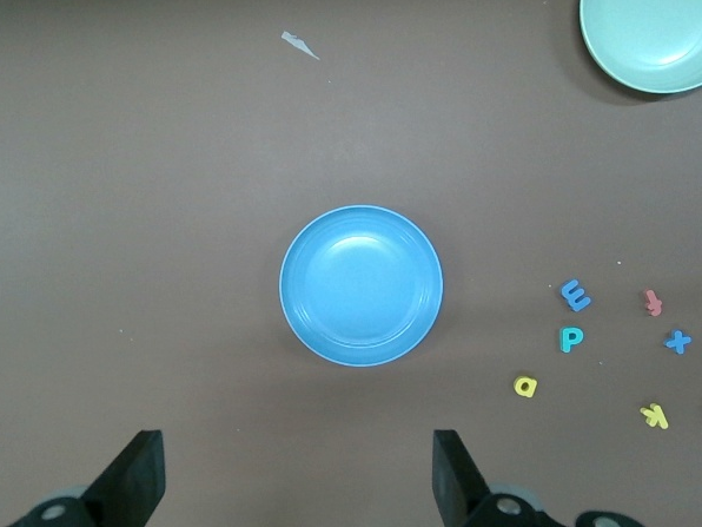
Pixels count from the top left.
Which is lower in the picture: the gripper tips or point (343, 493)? In the picture, point (343, 493) appears lower than the gripper tips.
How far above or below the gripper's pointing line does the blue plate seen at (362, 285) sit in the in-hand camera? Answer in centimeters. 0.4 cm up in the wrist view.
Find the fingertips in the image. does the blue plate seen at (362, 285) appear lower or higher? The blue plate seen at (362, 285) is higher in the image.
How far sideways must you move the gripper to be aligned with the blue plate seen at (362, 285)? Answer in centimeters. Something like 5.1 cm to the right.
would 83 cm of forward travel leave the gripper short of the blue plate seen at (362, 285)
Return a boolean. false
